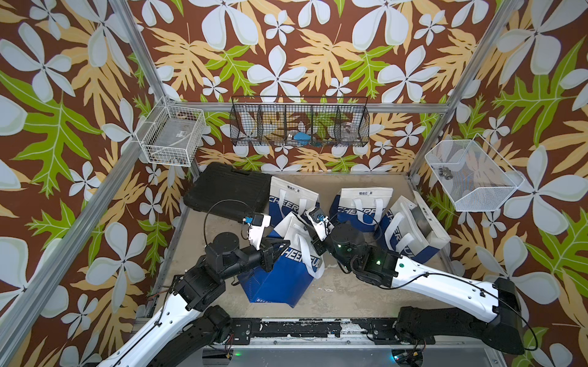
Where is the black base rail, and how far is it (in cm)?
(290, 331), 76.4 cm
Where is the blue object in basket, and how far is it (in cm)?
(302, 138), 96.4 cm
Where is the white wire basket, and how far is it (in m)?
(169, 134), 0.871 m
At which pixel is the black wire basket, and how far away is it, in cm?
(287, 121), 99.2 cm
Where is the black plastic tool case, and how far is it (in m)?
(221, 191), 1.052 m
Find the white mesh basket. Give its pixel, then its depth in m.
(473, 178), 0.835 m
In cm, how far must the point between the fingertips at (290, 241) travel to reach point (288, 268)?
8.4
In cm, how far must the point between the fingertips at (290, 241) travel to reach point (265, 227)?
9.9
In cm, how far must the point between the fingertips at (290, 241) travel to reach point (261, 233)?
10.4
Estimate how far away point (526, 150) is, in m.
0.642
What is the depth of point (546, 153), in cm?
58.8
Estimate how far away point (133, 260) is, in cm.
76.8
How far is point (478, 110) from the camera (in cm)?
82.1
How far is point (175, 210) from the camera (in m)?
1.056
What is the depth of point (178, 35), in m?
0.764
